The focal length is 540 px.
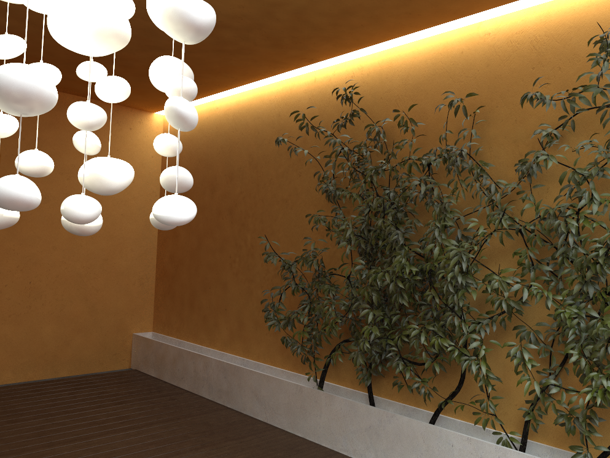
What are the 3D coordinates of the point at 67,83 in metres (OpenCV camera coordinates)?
(-2.36, -1.44, 5.42)

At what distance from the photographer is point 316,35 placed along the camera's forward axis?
3927mm

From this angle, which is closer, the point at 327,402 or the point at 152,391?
the point at 327,402

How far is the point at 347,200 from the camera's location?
4336 millimetres

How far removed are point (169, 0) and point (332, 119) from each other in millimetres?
3555

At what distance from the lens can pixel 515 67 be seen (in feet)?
11.1

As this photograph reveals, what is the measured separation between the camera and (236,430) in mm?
4302

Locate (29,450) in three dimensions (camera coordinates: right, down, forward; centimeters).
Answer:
(-188, 151, 372)

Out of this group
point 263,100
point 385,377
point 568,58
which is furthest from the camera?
point 263,100

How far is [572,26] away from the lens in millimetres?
3138

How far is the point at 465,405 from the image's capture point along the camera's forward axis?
349cm

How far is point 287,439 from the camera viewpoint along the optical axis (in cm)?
414

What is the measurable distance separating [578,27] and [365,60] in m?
1.60

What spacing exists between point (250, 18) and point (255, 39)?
1.17 ft

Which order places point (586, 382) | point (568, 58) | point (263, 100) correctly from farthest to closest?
point (263, 100) > point (568, 58) > point (586, 382)

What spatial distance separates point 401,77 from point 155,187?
3.58 meters

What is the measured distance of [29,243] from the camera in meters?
5.55

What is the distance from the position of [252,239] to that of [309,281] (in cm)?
87

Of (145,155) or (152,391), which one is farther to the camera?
(145,155)

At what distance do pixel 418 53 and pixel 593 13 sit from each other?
1179 millimetres

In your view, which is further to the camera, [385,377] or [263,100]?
[263,100]

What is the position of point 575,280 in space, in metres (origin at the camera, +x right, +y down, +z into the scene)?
(1.52, 0.29, 3.05)

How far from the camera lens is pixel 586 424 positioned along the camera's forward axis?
278 cm
